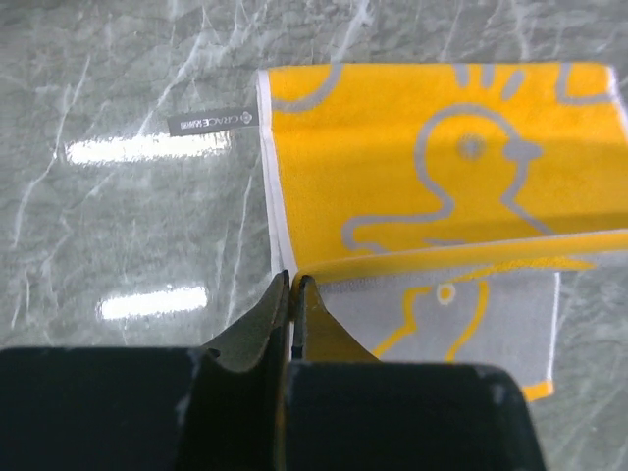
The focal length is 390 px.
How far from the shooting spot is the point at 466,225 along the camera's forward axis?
266mm

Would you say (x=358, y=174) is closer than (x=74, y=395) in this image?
No

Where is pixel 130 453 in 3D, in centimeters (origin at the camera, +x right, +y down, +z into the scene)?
(-1.4, 1.6, 2.9)

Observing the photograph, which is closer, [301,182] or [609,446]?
[301,182]

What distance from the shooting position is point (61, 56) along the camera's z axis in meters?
0.234

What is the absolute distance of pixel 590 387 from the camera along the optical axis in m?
0.353

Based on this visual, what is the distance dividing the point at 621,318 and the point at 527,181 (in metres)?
0.180

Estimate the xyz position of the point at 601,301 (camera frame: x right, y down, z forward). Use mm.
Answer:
(257, 57, 338)

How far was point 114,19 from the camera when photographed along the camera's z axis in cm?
23.5

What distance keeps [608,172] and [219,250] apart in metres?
0.289

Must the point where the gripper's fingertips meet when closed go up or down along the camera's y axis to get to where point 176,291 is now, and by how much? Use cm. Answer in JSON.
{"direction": "down", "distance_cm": 2.1}

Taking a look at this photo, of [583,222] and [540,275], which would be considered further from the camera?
[540,275]

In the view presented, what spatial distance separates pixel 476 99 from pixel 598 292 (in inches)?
8.20

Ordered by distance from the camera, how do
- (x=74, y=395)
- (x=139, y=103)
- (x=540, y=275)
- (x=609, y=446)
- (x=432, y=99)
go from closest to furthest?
1. (x=74, y=395)
2. (x=139, y=103)
3. (x=432, y=99)
4. (x=540, y=275)
5. (x=609, y=446)

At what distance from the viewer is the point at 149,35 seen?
24.0cm

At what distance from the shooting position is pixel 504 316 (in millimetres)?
319

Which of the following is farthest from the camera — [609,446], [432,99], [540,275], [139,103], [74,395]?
[609,446]

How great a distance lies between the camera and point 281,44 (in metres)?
0.255

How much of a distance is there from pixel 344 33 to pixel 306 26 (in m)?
0.027

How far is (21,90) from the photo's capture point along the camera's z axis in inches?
9.19

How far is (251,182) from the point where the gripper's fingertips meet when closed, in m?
0.136

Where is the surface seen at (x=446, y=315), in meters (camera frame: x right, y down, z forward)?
(0.108, 0.062, 0.307)

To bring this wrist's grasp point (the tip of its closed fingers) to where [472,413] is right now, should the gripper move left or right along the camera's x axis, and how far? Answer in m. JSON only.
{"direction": "right", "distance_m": 0.019}

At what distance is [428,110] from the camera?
272 mm

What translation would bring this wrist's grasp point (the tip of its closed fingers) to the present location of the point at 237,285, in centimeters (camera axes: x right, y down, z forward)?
(-4.8, 1.6, 12.9)

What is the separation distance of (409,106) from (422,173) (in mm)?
47

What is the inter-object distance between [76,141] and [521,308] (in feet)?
1.178
